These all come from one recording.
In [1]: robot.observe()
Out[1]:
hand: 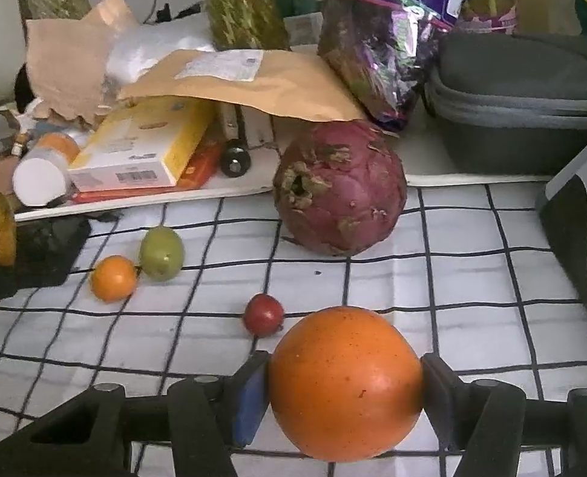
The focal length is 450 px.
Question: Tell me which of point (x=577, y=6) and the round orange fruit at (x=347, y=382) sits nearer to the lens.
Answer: The round orange fruit at (x=347, y=382)

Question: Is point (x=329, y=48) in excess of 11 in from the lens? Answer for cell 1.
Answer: Yes

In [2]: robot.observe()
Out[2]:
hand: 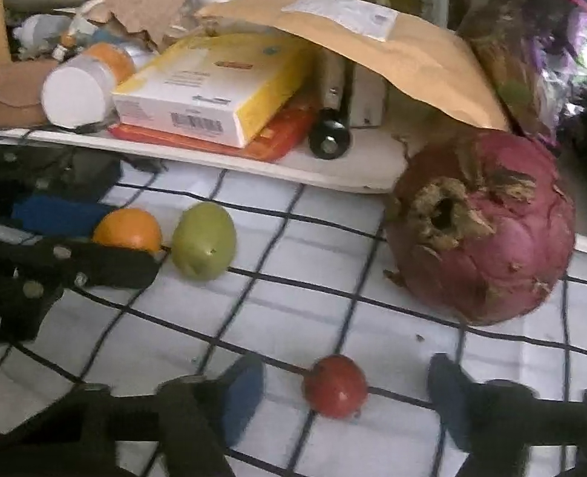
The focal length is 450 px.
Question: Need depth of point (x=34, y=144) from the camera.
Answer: 11.4 in

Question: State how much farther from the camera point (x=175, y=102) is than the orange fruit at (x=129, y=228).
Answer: 3.2 in

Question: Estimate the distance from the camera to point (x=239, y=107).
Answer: 9.9 in

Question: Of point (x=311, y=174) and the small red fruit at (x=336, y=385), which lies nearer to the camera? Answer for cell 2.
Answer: The small red fruit at (x=336, y=385)

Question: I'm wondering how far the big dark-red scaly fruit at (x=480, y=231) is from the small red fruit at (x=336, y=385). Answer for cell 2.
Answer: 2.7 in

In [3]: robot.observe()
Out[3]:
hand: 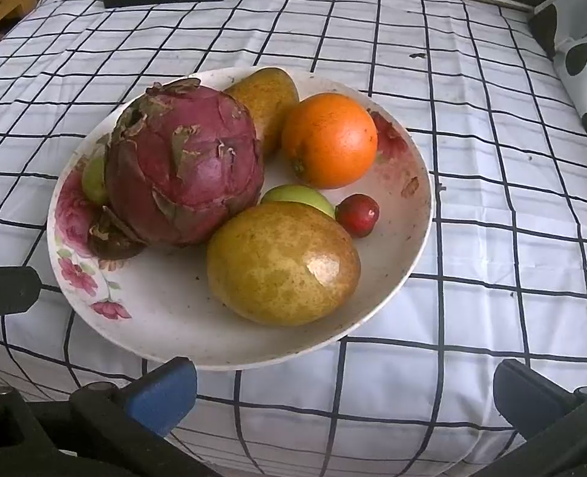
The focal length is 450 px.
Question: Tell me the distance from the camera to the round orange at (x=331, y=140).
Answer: 8.7 in

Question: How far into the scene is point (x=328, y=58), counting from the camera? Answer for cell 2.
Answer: 10.8 in

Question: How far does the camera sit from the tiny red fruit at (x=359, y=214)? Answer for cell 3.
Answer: 8.8 in

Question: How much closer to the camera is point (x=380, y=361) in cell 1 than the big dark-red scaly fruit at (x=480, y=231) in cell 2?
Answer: 0.9 in

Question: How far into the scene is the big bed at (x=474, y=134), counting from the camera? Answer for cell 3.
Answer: 11.6 in

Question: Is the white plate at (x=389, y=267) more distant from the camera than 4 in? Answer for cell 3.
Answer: Yes

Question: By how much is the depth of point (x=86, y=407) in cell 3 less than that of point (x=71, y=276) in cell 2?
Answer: 2.4 in

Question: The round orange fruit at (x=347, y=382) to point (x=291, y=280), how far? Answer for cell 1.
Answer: 5.9 in

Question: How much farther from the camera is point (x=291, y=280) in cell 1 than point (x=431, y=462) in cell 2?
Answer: 4.9 in

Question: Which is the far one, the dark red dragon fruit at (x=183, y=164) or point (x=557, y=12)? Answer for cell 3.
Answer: Point (x=557, y=12)

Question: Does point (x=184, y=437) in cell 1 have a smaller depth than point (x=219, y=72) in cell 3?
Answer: Yes

